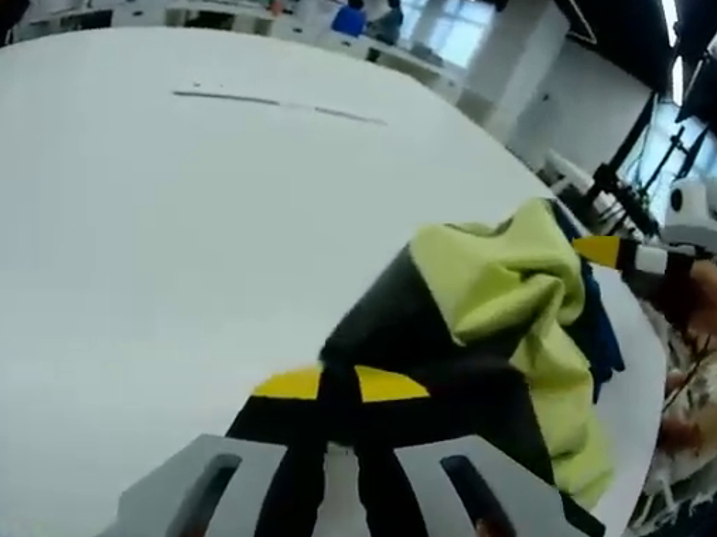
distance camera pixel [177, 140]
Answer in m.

0.195 m from the camera.

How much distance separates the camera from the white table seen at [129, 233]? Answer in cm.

It's 12.8 cm away.

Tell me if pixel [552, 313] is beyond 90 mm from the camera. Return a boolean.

true

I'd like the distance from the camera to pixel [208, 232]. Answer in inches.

Estimated at 6.0 in.

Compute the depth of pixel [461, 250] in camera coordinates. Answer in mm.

Estimated at 153 mm.

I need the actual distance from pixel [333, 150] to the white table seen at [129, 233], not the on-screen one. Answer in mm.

Around 200 mm, point to point.

